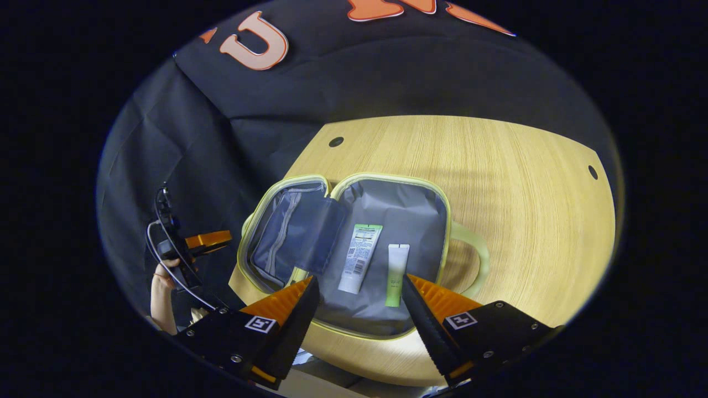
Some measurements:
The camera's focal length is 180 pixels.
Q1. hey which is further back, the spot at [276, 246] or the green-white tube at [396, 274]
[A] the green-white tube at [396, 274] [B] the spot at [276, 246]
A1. B

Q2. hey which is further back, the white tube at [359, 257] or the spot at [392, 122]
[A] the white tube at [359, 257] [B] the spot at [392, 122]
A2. B

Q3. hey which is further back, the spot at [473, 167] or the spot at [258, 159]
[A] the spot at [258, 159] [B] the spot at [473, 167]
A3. A

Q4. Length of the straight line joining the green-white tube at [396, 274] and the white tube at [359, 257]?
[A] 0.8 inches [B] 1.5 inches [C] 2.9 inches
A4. C

